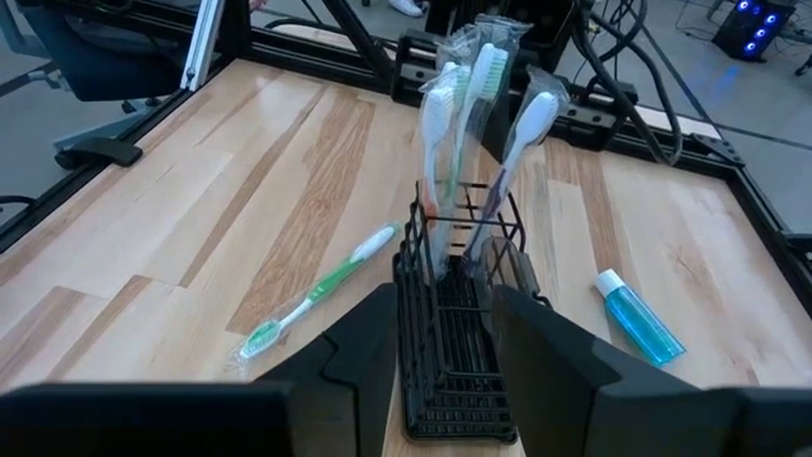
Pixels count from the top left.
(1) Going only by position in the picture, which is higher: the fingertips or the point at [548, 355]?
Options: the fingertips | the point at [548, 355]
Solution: the fingertips
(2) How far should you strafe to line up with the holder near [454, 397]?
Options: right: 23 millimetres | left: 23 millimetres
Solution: right: 23 millimetres
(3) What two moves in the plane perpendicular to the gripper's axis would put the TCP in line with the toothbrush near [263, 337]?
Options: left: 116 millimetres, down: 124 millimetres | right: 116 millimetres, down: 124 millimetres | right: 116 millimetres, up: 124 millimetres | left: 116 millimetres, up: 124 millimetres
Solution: left: 116 millimetres, down: 124 millimetres
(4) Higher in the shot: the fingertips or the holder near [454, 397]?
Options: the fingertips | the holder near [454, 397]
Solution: the fingertips
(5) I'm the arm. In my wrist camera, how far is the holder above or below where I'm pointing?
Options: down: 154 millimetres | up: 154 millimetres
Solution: down: 154 millimetres
